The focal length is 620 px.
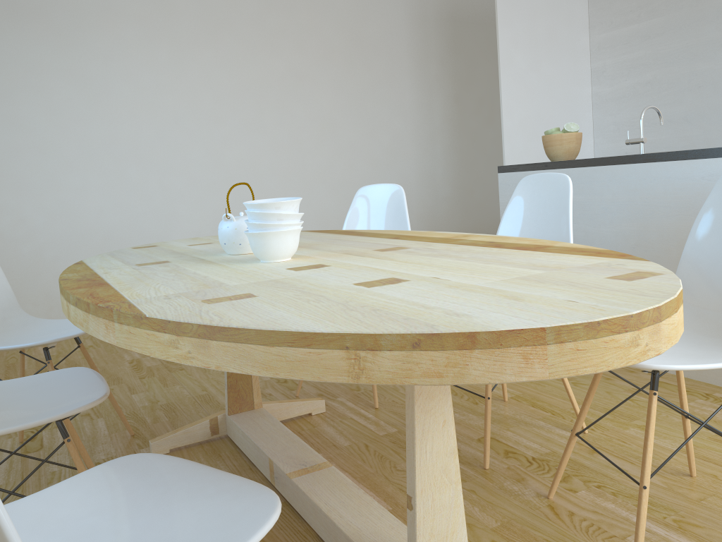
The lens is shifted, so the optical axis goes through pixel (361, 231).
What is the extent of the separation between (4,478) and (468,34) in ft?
17.8

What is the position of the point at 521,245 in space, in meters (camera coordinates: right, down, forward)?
(0.40, 0.04, 1.56)

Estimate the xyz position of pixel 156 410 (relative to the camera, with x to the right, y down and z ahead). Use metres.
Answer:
(-0.88, 0.77, 2.69)

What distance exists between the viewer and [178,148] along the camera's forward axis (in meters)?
4.86

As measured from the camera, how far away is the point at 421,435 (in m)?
1.19

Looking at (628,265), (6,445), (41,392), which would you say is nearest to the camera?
(628,265)

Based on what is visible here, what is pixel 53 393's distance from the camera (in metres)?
1.52

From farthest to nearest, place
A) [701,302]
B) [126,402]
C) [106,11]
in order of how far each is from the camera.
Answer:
1. [106,11]
2. [126,402]
3. [701,302]

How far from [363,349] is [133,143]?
171 inches

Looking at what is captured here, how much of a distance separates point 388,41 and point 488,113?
1.31 meters

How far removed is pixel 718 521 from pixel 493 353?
1251 millimetres

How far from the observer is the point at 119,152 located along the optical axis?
4652 mm

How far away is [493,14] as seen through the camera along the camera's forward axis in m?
6.31

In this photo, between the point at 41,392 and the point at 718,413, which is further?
the point at 718,413

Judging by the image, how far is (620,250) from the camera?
2.86 m

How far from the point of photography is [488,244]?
5.39 ft

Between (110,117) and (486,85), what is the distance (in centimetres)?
360

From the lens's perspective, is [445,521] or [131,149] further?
[131,149]

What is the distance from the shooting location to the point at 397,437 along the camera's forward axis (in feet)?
7.29

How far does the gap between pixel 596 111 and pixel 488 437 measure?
3828 millimetres

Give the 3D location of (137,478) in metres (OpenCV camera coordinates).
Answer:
(-0.36, 0.40, 1.00)

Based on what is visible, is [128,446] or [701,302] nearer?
[701,302]

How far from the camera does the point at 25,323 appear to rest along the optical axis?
2.34m
